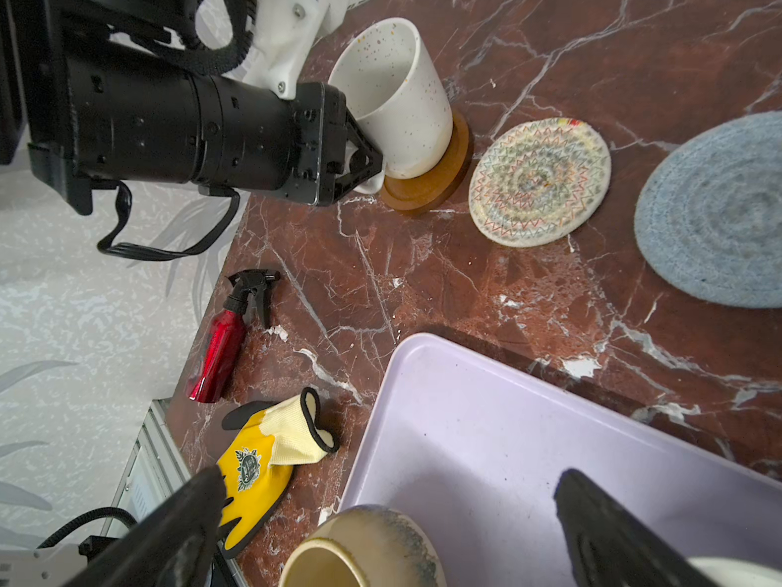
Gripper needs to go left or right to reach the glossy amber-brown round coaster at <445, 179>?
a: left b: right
b
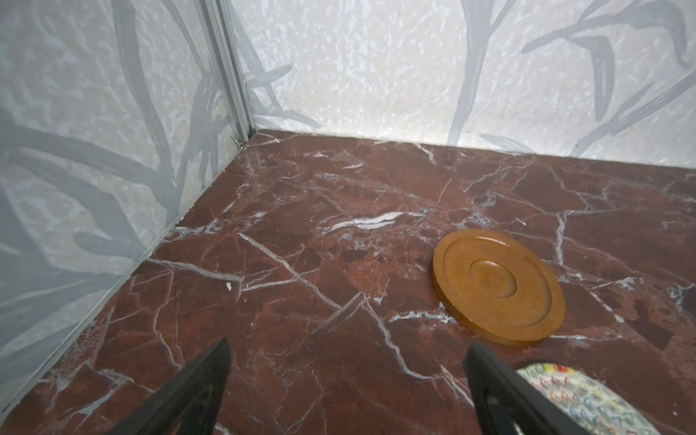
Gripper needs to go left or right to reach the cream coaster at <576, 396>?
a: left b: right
b
